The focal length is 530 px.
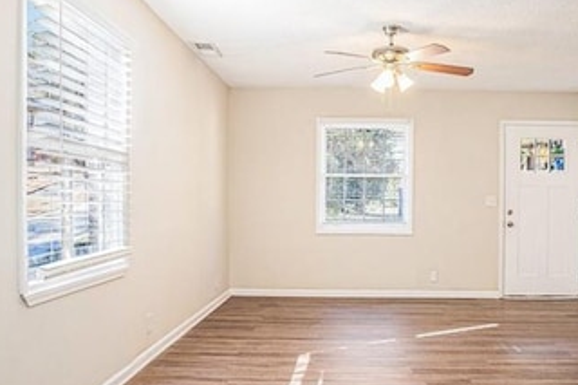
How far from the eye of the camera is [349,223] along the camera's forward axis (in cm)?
617

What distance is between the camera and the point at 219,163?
230 inches

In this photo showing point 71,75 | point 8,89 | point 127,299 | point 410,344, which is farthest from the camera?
point 410,344

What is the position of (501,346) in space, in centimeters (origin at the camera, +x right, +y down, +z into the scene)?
(166, 120, 391)

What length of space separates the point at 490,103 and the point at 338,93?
1777 millimetres

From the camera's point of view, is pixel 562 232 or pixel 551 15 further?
pixel 562 232

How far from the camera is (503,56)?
453 centimetres

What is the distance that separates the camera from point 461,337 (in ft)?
13.8

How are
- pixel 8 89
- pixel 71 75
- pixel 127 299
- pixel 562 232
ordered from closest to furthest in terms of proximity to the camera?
pixel 8 89
pixel 71 75
pixel 127 299
pixel 562 232

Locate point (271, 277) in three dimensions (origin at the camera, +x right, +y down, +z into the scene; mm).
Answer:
(-170, 996, 6210)

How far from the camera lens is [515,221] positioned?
590 cm

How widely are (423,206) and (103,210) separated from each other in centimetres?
391

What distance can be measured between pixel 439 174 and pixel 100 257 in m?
4.14

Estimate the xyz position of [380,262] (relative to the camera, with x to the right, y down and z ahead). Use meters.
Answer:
(1.09, 0.83, 6.07)

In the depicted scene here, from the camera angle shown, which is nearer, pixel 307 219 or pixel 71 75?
pixel 71 75

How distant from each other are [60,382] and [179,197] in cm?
202

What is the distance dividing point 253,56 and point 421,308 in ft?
9.94

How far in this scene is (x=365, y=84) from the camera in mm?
5835

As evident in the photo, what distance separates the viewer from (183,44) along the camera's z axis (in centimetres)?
452

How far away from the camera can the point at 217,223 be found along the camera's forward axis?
227 inches

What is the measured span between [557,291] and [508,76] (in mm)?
2581

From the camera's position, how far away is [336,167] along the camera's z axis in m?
6.20

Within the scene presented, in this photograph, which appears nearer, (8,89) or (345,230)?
(8,89)
